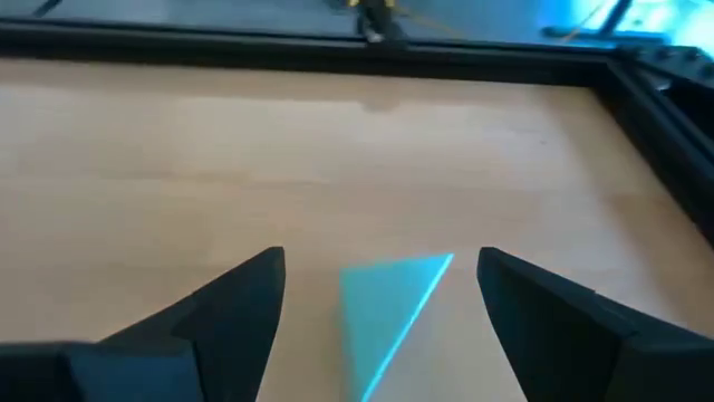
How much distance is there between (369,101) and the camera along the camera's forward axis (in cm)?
23.2

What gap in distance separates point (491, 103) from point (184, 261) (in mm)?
201

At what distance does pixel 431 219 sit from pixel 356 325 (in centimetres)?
6.2

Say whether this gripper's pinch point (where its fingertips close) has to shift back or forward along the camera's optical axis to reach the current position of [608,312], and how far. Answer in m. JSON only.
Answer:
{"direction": "back", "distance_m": 0.044}

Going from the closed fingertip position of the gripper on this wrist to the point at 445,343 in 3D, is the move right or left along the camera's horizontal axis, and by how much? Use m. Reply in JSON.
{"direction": "right", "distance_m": 0.023}

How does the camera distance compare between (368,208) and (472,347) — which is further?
(368,208)

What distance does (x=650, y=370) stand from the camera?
0.174ft

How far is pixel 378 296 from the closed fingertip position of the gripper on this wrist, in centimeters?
4.3

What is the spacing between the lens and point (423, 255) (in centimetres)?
15.9

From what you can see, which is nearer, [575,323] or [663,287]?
[575,323]

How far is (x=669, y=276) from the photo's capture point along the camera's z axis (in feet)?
0.51

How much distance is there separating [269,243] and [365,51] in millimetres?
162

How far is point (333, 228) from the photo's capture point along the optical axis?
0.547 feet

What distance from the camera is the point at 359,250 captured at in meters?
0.16

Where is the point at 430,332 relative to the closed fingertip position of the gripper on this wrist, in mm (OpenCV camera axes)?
(18, 33, 29)

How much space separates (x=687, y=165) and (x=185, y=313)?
9.88 inches

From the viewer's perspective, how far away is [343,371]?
128 millimetres

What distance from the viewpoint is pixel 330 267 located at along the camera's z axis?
0.15 meters

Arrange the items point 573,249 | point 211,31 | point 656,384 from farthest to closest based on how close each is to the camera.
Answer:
point 211,31
point 573,249
point 656,384

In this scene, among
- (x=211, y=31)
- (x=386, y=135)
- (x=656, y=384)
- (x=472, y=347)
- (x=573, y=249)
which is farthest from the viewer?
(x=211, y=31)

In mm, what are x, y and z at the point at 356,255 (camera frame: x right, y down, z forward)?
(1, 25, 158)

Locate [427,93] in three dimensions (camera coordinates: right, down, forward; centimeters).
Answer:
(4.8, -6.9, 24.0)

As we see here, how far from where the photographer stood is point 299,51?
10.03 inches

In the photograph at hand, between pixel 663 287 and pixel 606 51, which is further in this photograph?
pixel 606 51

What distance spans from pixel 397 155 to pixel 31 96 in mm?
230

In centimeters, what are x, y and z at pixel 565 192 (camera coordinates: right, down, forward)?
(10.8, -0.3, 18.5)
